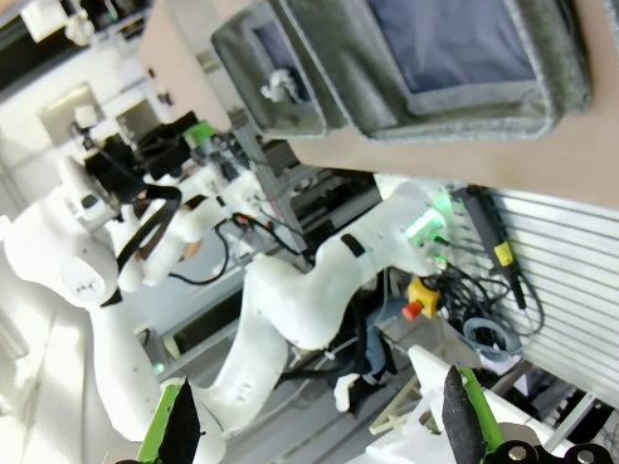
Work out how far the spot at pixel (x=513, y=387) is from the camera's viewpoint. 101.0 cm.
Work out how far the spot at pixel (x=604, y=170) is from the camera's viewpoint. 35.5 cm.
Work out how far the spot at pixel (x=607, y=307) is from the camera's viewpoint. 61.2 cm.
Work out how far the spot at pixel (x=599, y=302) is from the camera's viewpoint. 62.0 cm.
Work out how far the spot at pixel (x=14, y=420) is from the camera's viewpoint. 220.4 cm.
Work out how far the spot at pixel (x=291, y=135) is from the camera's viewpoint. 75.2 cm.
